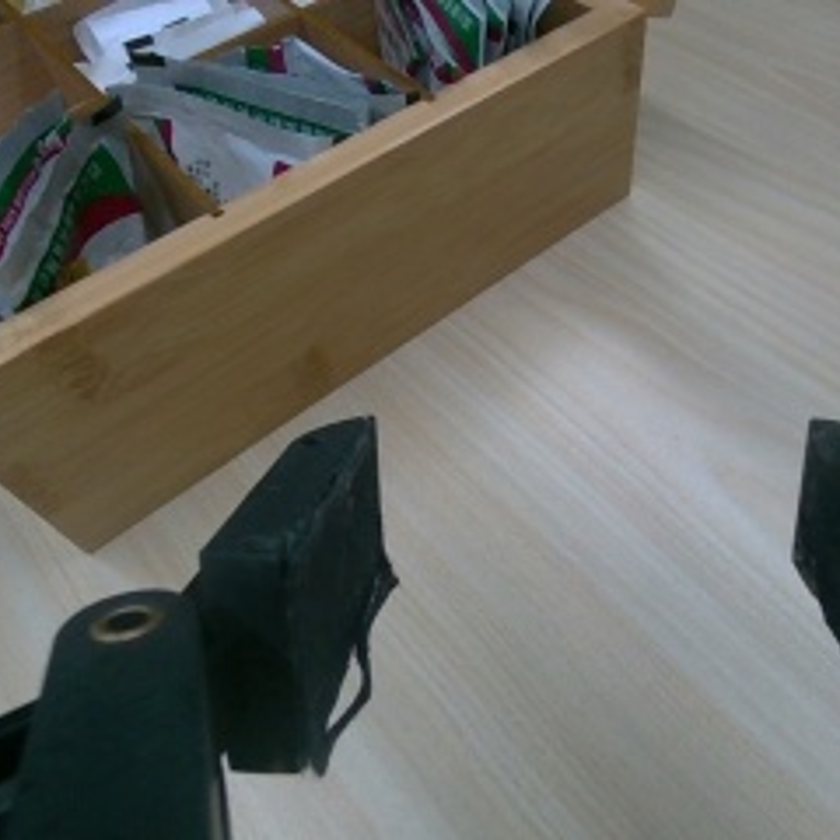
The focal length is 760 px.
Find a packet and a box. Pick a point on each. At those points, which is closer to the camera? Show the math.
Packet: at (299, 106), depth ≈ 21.7 cm
Box: at (110, 393), depth ≈ 19.4 cm
Comparison: 19.4 < 21.7
Closer: box
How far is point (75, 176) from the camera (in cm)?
19.9
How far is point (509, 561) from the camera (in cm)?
21.7
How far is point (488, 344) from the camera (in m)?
0.263
